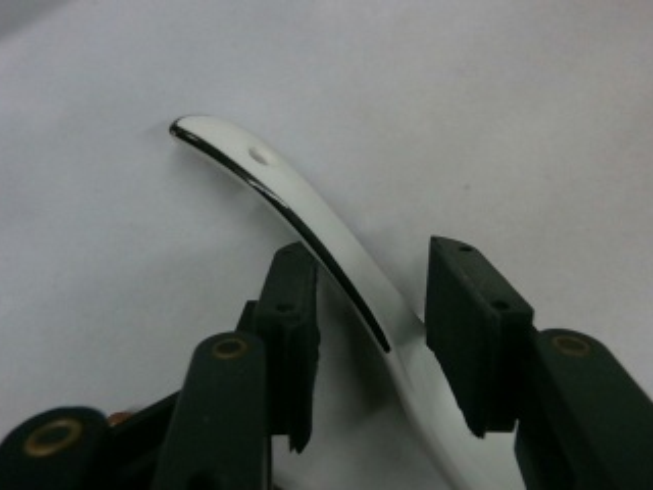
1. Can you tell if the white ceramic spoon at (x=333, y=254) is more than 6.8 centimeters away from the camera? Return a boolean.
True
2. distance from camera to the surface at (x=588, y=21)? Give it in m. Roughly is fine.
About 0.13 meters
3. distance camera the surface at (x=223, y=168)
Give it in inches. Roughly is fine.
About 4 inches
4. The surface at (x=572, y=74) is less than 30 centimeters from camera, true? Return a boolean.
True
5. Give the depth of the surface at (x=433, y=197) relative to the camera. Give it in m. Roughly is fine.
About 0.12 meters
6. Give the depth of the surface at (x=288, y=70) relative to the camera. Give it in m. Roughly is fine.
About 0.11 meters
